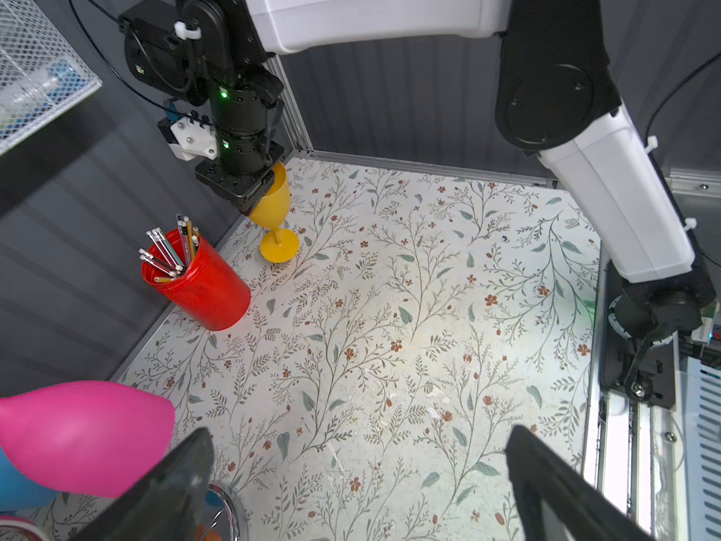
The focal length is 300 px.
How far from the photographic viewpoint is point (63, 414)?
0.226 m

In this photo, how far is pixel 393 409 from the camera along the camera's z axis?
16.70 inches

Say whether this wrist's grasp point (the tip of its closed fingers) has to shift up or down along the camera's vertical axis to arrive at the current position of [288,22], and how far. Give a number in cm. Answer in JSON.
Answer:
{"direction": "up", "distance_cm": 22.5}

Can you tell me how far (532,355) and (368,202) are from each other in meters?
0.410

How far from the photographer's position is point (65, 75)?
356 mm

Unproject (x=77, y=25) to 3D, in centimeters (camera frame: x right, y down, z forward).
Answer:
(-40.9, -33.1, 43.5)

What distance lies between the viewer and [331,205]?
2.246 ft

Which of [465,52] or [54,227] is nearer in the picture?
[54,227]

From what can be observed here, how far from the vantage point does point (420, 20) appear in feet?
0.683

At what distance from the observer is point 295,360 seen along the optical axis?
497 mm

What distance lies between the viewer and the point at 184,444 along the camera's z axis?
0.271ft

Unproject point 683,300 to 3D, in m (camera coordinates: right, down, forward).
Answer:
(0.320, 0.027, 0.302)

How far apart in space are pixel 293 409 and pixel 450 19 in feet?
1.514

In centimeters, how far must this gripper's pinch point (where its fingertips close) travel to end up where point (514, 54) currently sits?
22.8

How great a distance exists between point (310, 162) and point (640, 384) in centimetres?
74.5

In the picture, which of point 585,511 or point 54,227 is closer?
point 585,511

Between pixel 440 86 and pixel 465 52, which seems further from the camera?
pixel 440 86

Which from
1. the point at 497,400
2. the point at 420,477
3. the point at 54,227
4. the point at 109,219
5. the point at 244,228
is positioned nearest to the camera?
the point at 420,477

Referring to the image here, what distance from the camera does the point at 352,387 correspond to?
0.455 metres

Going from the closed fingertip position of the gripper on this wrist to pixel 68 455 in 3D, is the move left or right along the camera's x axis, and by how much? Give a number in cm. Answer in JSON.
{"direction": "left", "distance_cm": 21.7}

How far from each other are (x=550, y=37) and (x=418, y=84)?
1.603 feet

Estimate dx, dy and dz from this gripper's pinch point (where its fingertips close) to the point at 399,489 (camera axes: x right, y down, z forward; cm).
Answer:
(4.8, 20.0, 27.9)

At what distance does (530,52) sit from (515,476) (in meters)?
0.219

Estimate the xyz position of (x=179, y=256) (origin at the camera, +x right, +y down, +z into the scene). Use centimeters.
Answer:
(-31.6, -2.3, 52.7)

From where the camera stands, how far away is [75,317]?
0.515m

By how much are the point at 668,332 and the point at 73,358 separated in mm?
882

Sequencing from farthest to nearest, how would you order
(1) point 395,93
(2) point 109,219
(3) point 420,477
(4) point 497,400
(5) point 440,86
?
(1) point 395,93 → (5) point 440,86 → (2) point 109,219 → (4) point 497,400 → (3) point 420,477
